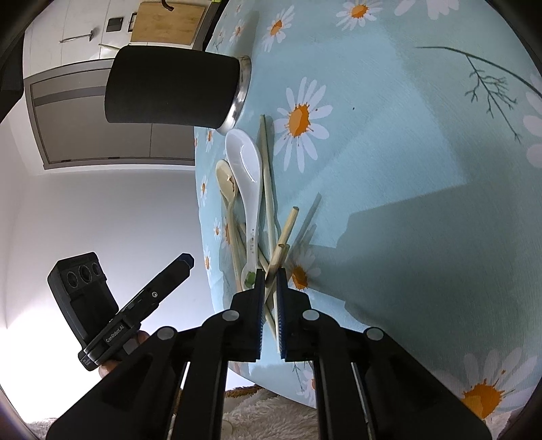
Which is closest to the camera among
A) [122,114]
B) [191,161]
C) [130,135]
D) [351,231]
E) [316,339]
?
[316,339]

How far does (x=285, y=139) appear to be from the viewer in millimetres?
138

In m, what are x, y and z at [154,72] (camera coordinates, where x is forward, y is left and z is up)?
(0.149, 0.120, 0.160)

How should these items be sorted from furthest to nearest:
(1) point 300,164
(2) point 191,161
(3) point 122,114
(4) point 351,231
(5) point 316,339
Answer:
(2) point 191,161, (3) point 122,114, (1) point 300,164, (4) point 351,231, (5) point 316,339

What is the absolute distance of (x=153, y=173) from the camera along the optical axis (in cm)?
152.9

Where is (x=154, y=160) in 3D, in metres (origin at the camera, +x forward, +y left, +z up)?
(1.477, 0.944, 0.530)

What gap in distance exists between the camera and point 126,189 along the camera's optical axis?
1.353 metres

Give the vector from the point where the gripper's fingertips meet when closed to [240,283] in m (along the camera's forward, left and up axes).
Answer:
(0.060, 0.027, -0.019)

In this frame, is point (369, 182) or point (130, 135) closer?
point (369, 182)

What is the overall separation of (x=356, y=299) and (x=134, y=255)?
4.826 ft

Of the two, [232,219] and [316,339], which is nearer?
[316,339]

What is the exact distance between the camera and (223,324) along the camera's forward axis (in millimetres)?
72

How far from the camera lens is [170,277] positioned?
0.164m

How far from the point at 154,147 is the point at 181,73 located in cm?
151.7

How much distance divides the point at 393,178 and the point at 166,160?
179.3 centimetres

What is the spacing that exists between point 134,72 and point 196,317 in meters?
1.365

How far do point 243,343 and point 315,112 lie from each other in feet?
0.406

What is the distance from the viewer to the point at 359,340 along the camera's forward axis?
0.066 metres

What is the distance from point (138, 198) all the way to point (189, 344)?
1.650 meters

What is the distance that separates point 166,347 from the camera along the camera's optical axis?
56 millimetres

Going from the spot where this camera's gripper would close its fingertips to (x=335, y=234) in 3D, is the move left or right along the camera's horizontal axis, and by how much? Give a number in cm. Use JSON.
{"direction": "right", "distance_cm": 3.3}

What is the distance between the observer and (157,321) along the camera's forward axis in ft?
3.550

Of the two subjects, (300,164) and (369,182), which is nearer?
(369,182)

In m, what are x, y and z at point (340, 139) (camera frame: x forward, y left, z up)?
(0.096, -0.037, 0.044)

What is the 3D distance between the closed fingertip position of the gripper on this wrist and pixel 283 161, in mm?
82

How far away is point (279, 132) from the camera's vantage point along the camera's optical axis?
14.4 centimetres

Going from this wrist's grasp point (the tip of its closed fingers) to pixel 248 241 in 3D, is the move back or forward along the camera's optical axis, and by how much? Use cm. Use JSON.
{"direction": "forward", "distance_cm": 4.1}
